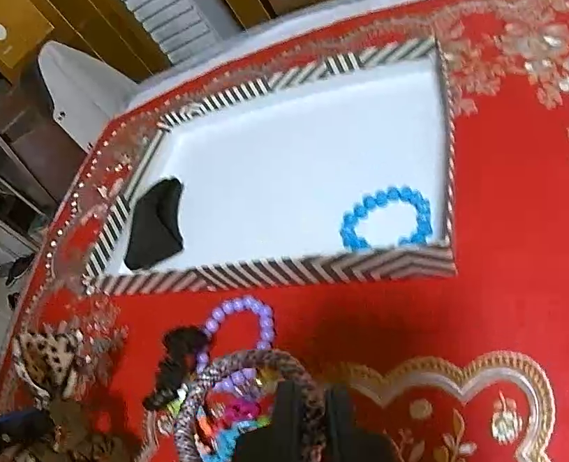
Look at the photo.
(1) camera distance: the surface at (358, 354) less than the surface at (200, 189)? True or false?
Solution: True.
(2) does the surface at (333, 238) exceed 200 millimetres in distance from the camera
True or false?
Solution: True.
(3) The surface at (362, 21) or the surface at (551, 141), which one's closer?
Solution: The surface at (551, 141).
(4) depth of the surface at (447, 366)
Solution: Approximately 215 millimetres.
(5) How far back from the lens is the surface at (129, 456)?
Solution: Approximately 277 millimetres.
